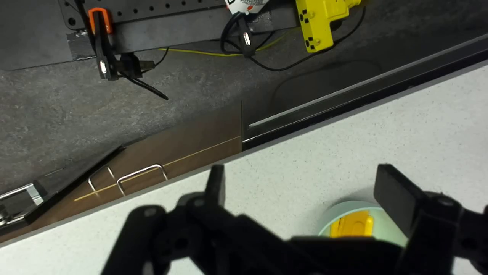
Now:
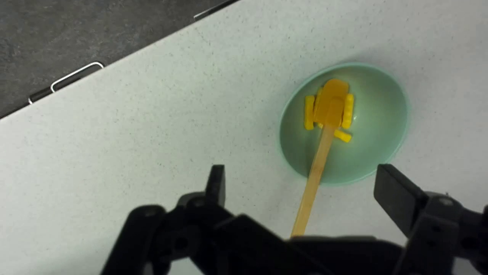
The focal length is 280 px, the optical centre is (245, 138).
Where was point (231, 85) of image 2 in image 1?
[270, 202]
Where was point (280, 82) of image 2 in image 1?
[311, 201]
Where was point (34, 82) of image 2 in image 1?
[77, 143]
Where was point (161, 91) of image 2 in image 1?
hidden
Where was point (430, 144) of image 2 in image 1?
hidden
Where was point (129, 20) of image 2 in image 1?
[168, 96]
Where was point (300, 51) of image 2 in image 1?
[329, 180]
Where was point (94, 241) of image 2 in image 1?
out of view
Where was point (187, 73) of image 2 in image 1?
[236, 191]
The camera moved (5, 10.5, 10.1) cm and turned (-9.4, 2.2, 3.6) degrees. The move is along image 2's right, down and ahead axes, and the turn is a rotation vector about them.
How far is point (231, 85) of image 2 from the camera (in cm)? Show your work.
Match in image 1: (270, 202)
Lens distortion: small
Corrected for the turn = (270, 202) rotated by (9.4, -2.2, -3.6) degrees = (261, 154)
Parallax in y = 154 - 85 = 69 px
Pixels from centre = 154 - 138 = 16 px
Depth = (focal length * move down - pixels from centre * move ahead) / parallax = (280 * 10.5 - 16 * 10.1) / 69 = (2940 - 161.6) / 69 = 2778.4 / 69 = 40.3 cm
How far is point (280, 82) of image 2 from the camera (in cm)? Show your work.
Match in image 1: (311, 201)
Lens distortion: small
Corrected for the turn = (311, 201) rotated by (9.4, -2.2, -3.6) degrees = (301, 150)
Parallax in y = 150 - 82 = 68 px
Pixels from centre = 150 - 138 = 12 px
Depth = (focal length * move down - pixels from centre * move ahead) / parallax = (280 * 10.5 - 12 * 10.1) / 68 = (2940 - 121.2) / 68 = 2818.8 / 68 = 41.5 cm
